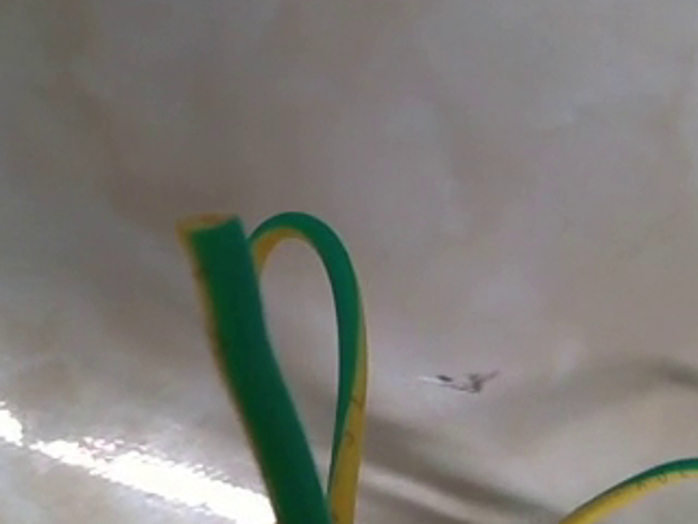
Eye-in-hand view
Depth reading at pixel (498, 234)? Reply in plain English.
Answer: The depth is 13.5 centimeters.
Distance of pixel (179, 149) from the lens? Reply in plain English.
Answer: Estimated at 12.2 centimeters.
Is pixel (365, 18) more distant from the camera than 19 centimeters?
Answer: No.
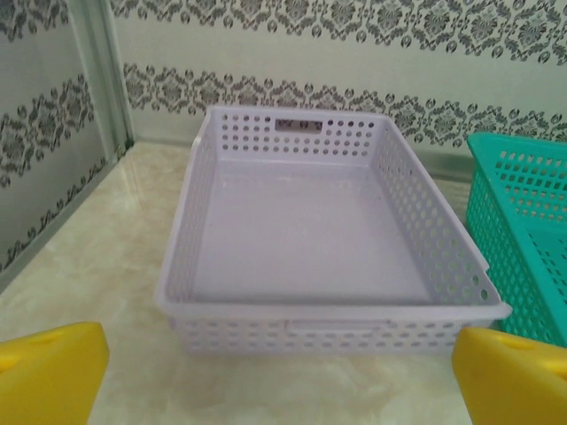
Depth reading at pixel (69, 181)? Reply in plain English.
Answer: The depth is 49.2 centimeters.
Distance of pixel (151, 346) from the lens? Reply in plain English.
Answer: Estimated at 29.1 centimeters.
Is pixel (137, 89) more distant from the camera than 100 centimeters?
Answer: No.
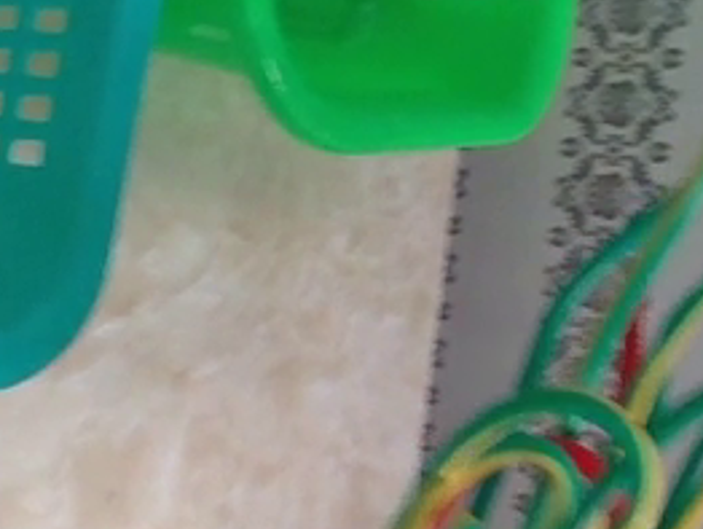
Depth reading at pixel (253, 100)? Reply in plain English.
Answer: The depth is 46.7 centimeters.
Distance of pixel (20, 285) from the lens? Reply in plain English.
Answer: Estimated at 23.3 centimeters.
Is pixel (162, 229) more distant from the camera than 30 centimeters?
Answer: Yes.
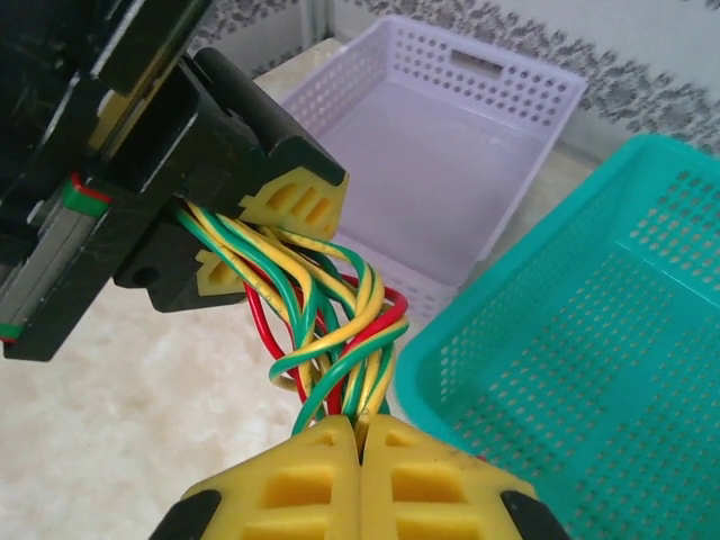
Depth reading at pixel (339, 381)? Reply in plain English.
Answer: The depth is 9.7 centimeters.
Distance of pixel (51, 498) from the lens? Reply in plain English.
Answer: Estimated at 31.3 centimeters.
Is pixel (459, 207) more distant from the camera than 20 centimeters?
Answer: Yes.
